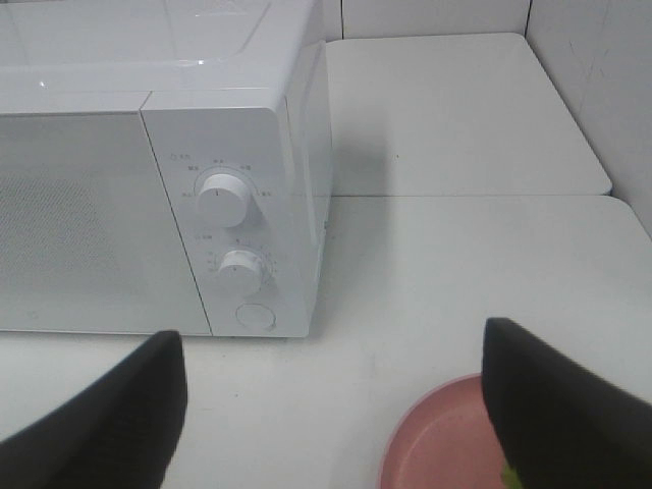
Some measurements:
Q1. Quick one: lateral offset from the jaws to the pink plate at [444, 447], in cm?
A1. 9.0 cm right

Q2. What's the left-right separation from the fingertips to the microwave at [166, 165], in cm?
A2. 10.9 cm left

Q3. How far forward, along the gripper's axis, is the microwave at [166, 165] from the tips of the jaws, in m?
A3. 0.250 m

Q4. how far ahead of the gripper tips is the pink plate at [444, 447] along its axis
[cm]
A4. 21.0 cm

